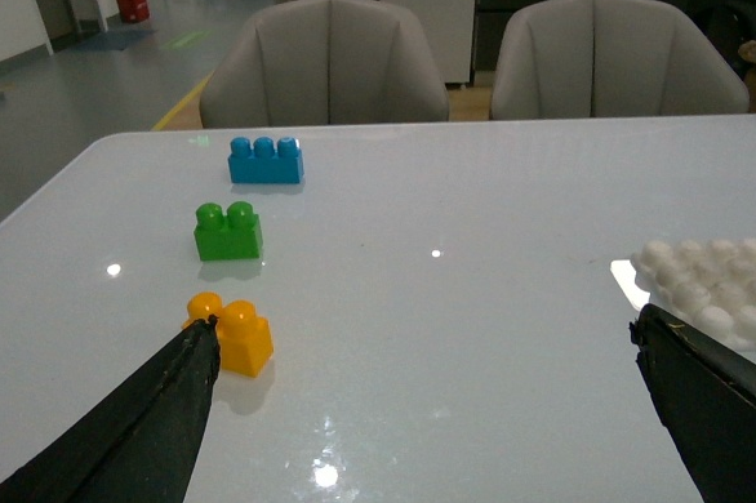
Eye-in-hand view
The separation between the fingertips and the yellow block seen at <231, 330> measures 32.7 cm.
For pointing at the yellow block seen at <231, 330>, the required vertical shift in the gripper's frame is down.
